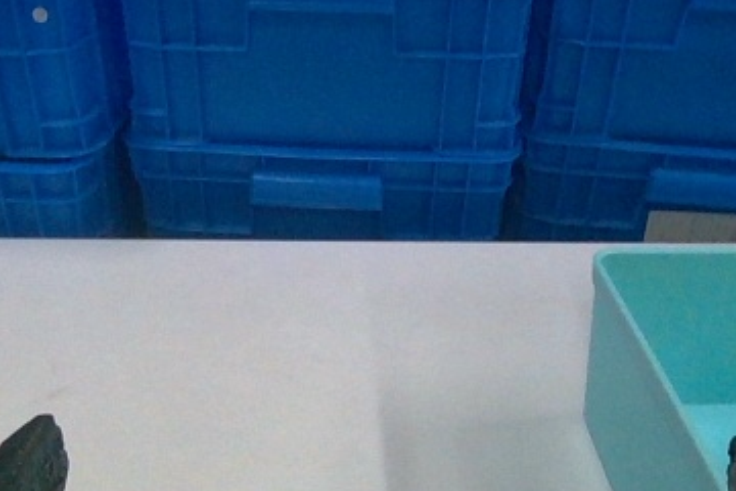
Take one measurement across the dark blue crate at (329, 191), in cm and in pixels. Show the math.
Physical size ≈ 29.4 cm
Opposite edges: (140, 186), (504, 197)
Size in the image = √((504 − 140)² + (197 − 186)²) = 364 px
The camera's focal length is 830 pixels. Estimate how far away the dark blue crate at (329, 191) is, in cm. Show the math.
Distance from the camera = focal length × physical size ÷ size in the image = 830 × 29.4 ÷ 364 = 67.0 cm
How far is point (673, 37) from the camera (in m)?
0.624
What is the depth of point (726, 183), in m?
0.663
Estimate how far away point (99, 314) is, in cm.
54.8
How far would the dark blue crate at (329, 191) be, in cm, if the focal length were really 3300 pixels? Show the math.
Distance from the camera = focal length × physical size ÷ size in the image = 3300 × 29.4 ÷ 364 = 266.5 cm
